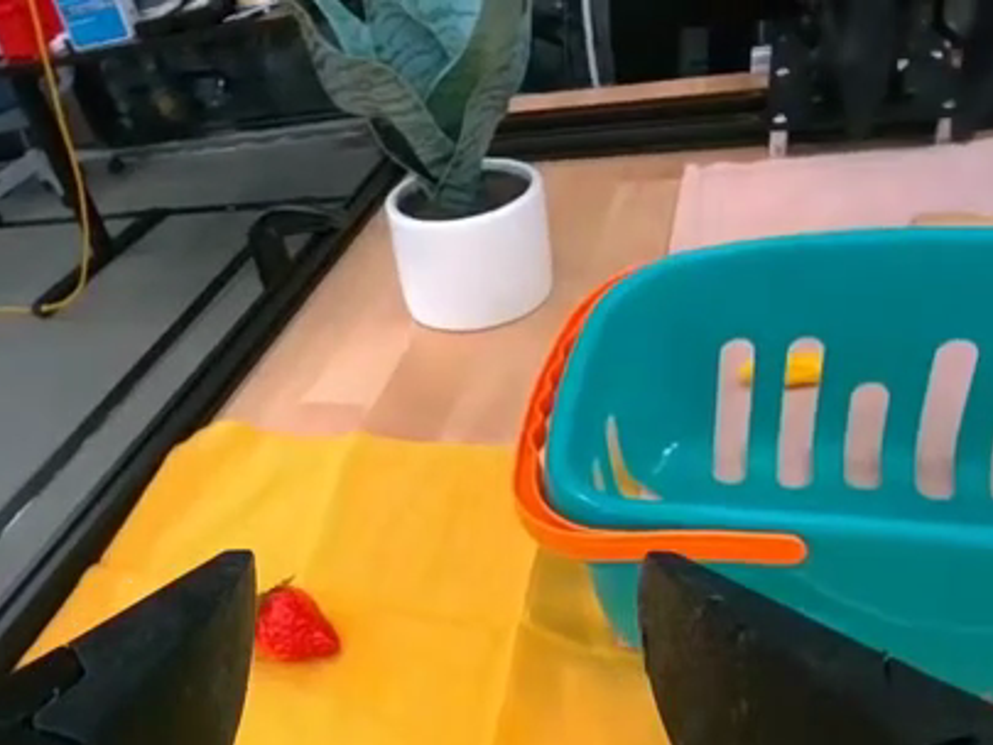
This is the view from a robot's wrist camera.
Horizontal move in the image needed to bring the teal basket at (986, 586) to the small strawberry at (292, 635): left.
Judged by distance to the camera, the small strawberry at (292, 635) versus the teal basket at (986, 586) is farther.
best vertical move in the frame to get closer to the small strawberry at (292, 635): down
